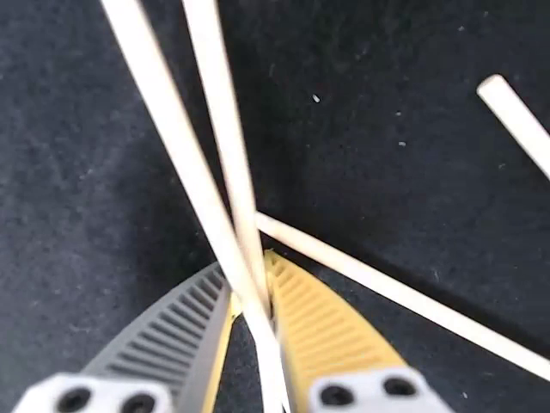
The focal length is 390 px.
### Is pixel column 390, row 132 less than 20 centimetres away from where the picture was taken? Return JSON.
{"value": true}

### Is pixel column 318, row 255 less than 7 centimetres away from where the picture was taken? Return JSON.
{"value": false}

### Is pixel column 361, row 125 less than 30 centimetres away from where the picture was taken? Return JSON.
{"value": true}

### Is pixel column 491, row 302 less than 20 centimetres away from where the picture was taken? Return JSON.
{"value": true}

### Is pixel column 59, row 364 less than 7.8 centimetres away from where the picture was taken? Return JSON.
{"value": false}

